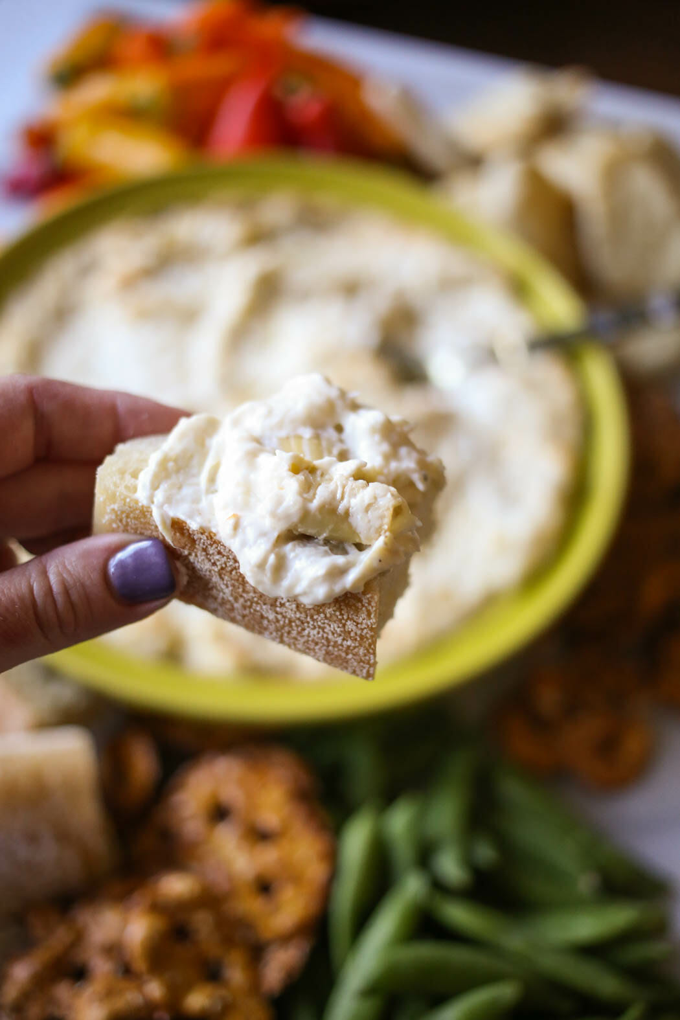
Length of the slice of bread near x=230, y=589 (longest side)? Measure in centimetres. 6.1 centimetres.
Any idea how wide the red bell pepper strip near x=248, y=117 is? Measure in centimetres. 2.5 centimetres.
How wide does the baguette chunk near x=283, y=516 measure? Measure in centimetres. 4.9 centimetres.
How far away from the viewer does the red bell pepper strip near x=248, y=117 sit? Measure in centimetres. 45.6 centimetres.
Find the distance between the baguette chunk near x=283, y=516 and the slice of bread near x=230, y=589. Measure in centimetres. 2.4 centimetres.
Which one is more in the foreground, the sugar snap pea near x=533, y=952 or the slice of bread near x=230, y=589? The slice of bread.
